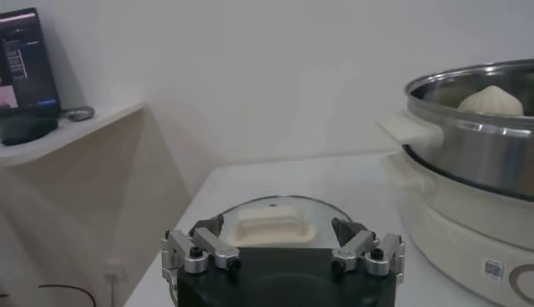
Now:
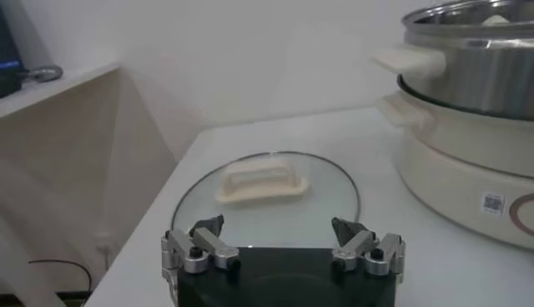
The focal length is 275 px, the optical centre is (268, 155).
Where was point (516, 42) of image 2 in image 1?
[504, 130]
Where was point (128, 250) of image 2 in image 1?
[141, 288]
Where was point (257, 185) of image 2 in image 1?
[267, 232]
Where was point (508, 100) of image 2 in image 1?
[500, 178]
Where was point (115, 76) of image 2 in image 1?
[140, 114]
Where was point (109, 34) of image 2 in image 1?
[138, 77]
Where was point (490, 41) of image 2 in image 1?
[481, 125]
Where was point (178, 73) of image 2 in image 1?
[198, 114]
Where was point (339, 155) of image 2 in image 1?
[347, 202]
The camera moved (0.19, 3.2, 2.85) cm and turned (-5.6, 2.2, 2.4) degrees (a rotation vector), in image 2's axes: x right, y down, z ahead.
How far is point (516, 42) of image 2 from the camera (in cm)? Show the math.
Same point in image 1: (504, 130)
Lens distortion: small
Without the rotation = (504, 130) rotated by (5.6, -2.2, -2.4) degrees = (488, 94)
Parallax in y = 94 - 42 = 52 px
Pixels from centre = 94 - 155 = -61 px
Depth = (focal length * move down - pixels from centre * move ahead) / parallax = (275 * 3.2 - (-61) * 2.85) / 52 = (880 - (-173.85)) / 52 = 1053.85 / 52 = 20.3 cm
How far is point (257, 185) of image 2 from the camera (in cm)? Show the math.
Same point in image 1: (267, 232)
Lens distortion: small
Without the rotation = (267, 232) rotated by (5.6, -2.2, -2.4) degrees = (259, 204)
Parallax in y = 204 - 185 = 19 px
Pixels from centre = 204 - 155 = 49 px
Depth = (focal length * move down - pixels from centre * move ahead) / parallax = (275 * 3.2 - 49 * 2.85) / 19 = (880 - 139.65) / 19 = 740.35 / 19 = 39.0 cm
